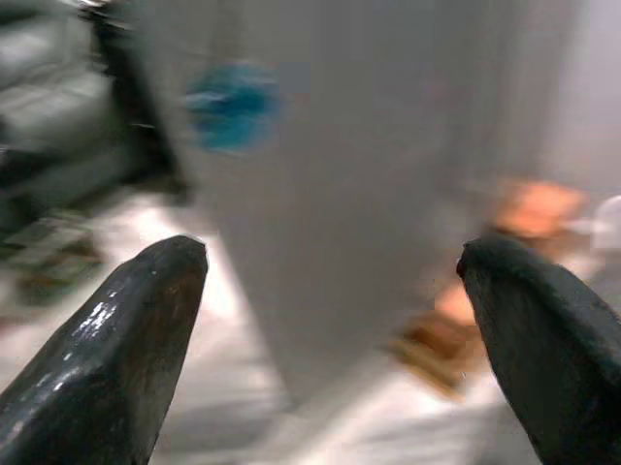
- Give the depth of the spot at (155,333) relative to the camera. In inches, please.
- 2.7 inches
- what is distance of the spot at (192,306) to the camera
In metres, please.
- 0.090 metres
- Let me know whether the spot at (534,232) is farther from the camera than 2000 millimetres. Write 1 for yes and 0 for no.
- 0
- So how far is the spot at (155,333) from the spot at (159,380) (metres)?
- 0.011 metres
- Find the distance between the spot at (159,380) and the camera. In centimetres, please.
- 7.4 centimetres
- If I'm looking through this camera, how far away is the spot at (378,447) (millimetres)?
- 787 millimetres
